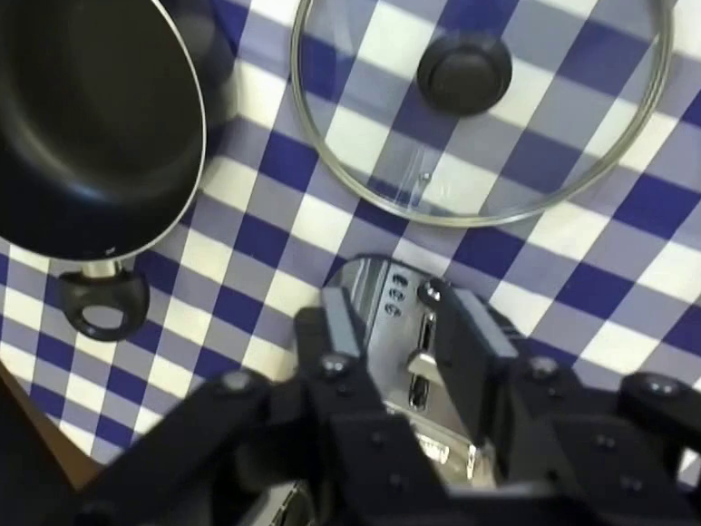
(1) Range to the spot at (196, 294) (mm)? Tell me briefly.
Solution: It's roughly 633 millimeters from the lens.
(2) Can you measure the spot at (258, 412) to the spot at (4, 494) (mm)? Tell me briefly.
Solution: Looks like 1039 millimeters.
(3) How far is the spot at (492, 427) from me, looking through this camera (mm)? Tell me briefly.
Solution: Close to 145 millimeters.
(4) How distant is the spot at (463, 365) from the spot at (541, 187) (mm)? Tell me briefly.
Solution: approx 385 millimeters
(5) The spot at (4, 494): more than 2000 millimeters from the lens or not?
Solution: No.
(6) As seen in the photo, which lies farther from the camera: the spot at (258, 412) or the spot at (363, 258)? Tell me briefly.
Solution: Probably the spot at (363, 258).
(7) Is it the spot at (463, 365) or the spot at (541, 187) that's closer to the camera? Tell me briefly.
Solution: The spot at (463, 365), by the look of it.
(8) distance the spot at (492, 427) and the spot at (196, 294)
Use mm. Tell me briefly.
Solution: approx 520 millimeters
